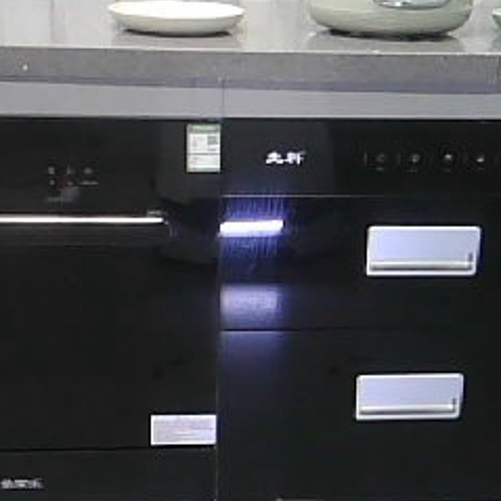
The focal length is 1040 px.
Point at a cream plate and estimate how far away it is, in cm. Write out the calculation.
Pixel: (160, 13)
Endpoints: (114, 17), (240, 17)
Size in the image = 240 - 114 = 126 px
True size ≈ 17.7 cm
Distance from the camera = focal length × true size / size in the image = 1040 × 17.7 / 126 = 146.1 cm
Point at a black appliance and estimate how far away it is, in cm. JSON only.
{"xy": [5, 290], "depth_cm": 145.7}
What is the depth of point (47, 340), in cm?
149.5
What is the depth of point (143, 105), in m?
1.38
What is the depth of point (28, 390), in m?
1.52
